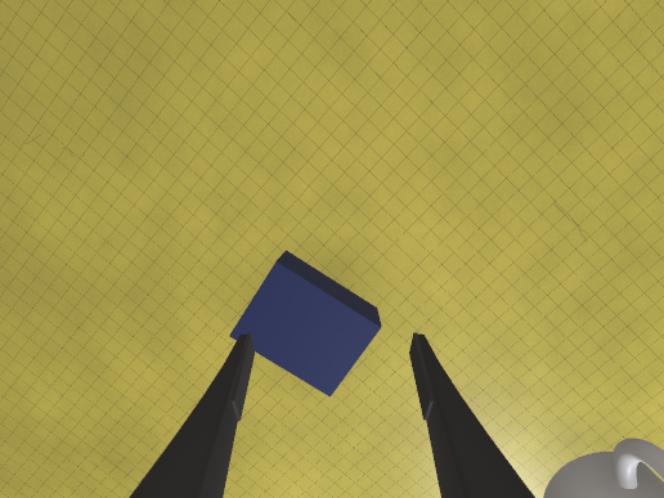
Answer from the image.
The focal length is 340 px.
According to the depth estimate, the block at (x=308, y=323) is 162 mm from the camera.
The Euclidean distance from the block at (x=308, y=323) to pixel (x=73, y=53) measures 172 mm.
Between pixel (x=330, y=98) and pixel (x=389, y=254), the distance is 82 mm.
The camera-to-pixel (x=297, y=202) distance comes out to 176 mm.
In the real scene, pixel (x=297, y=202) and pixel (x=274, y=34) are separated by 79 mm, point to point.
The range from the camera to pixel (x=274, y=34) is 161 mm.
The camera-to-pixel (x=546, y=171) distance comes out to 168 mm.
